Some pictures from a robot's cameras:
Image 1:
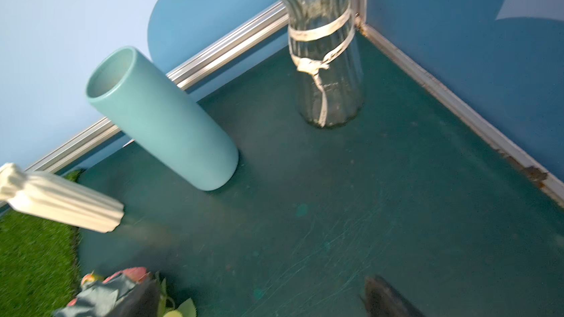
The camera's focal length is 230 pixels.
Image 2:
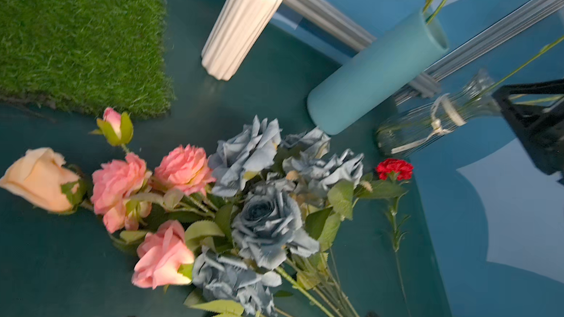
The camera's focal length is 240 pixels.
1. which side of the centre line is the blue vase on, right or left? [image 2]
right
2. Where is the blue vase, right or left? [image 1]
left
